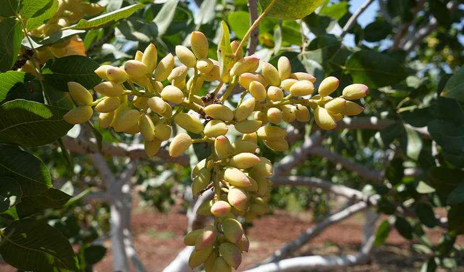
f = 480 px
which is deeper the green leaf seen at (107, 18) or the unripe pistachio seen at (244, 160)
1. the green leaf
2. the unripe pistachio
1.
